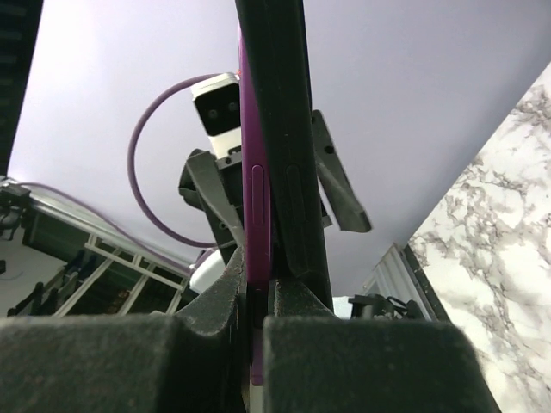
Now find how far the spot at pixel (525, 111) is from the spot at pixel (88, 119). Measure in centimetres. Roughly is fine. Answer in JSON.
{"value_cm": 87}
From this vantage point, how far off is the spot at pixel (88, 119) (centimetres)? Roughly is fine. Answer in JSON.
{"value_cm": 72}
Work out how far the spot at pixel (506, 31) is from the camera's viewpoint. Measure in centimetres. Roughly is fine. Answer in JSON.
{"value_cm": 62}
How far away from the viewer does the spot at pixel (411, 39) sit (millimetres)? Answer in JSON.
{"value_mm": 633}
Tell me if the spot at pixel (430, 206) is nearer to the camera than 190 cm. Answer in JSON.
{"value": true}
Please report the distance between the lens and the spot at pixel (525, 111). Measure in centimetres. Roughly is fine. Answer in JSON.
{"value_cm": 61}
